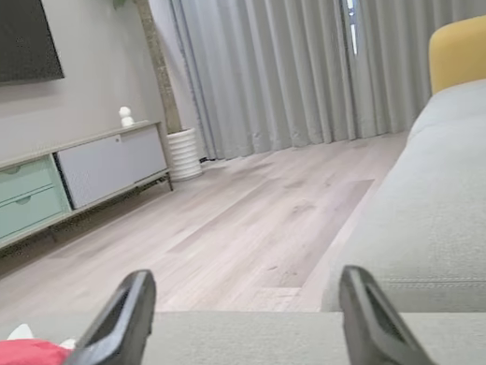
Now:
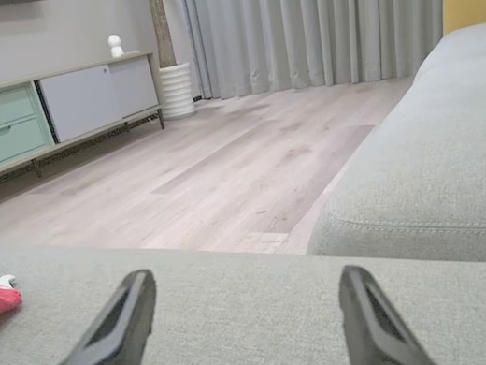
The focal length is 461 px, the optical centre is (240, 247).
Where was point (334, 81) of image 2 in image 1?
[332, 139]
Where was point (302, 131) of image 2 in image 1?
[305, 188]
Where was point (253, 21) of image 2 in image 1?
[253, 87]
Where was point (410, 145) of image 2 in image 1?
[407, 208]
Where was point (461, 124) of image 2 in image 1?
[451, 188]
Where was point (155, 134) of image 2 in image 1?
[164, 196]
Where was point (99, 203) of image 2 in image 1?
[116, 265]
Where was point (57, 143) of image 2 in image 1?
[73, 209]
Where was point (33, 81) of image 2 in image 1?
[51, 154]
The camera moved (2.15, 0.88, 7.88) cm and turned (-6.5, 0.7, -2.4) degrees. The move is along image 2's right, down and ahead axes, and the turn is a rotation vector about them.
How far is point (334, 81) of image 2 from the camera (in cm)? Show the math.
Same point in image 1: (332, 139)
Lens distortion: small
Corrected for the turn = (332, 139) rotated by (6.5, -0.7, 2.4) degrees = (335, 86)
Parallax in y = 86 − 81 = 5 px, too small to triangulate
Estimated depth ≈ 353.8 cm
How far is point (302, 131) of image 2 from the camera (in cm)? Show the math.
Same point in image 1: (305, 188)
Lens distortion: small
Corrected for the turn = (305, 188) rotated by (6.5, -0.7, 2.4) degrees = (304, 137)
Parallax in y = 137 − 131 = 6 px, too small to triangulate
Estimated depth ≈ 234.3 cm
